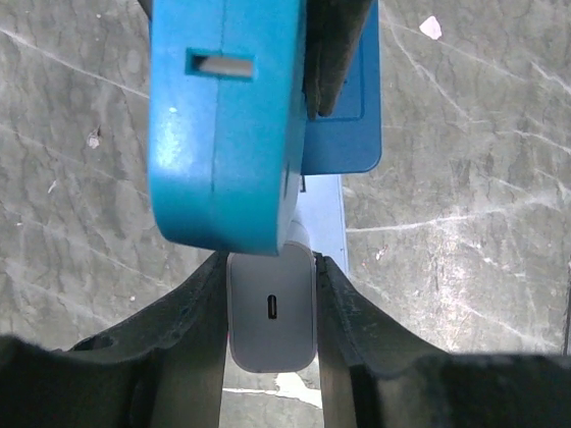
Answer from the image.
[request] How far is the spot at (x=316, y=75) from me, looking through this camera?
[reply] 7.4 cm
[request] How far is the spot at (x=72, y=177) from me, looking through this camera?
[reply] 20.6 cm
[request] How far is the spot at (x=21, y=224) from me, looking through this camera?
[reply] 20.9 cm
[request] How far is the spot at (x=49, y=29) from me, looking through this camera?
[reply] 19.9 cm
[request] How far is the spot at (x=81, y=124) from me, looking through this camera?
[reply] 20.3 cm
